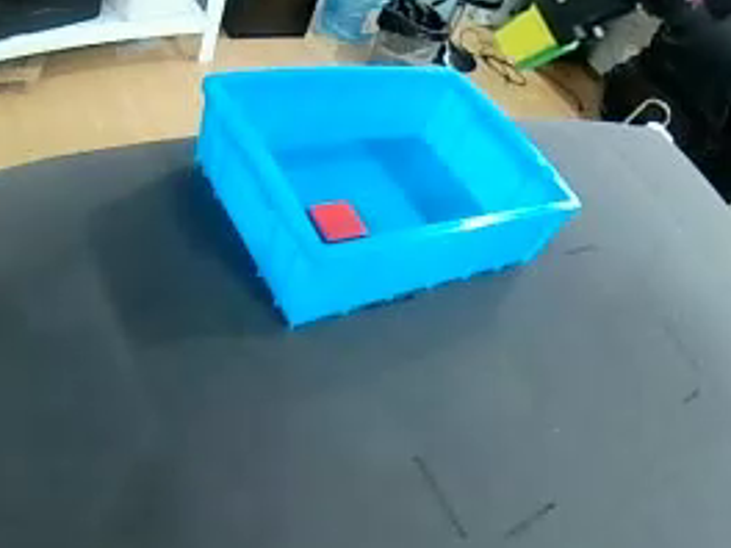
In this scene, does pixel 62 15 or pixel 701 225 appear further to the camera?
pixel 62 15

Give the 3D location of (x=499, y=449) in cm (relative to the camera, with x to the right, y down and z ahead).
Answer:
(8.0, 10.2, 32.7)

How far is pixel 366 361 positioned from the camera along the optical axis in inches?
13.29

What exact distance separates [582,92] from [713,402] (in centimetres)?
254.6

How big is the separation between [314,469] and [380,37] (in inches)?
78.47

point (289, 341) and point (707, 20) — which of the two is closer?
point (289, 341)

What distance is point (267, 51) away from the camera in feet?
6.414

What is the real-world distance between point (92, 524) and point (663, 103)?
182.1cm

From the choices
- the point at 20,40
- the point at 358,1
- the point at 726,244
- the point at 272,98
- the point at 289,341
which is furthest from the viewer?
the point at 358,1

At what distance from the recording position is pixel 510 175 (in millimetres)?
447

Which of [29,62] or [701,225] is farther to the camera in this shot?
[29,62]

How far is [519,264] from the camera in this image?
44.6 cm

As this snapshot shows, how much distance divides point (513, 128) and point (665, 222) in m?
0.282

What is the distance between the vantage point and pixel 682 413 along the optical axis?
40.9 centimetres

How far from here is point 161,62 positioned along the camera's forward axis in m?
1.729

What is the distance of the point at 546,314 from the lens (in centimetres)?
42.1

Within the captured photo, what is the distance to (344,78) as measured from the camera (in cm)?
41.3

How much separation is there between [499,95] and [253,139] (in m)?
2.188

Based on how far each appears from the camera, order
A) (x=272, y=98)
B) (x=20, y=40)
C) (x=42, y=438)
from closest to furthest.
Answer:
(x=42, y=438) < (x=272, y=98) < (x=20, y=40)

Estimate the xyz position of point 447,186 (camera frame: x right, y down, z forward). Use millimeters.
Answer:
(66, -73, 474)

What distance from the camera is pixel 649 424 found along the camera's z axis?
0.386m

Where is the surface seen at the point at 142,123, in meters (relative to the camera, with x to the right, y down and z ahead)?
(-0.612, -0.440, 1.512)

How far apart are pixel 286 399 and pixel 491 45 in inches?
106.42
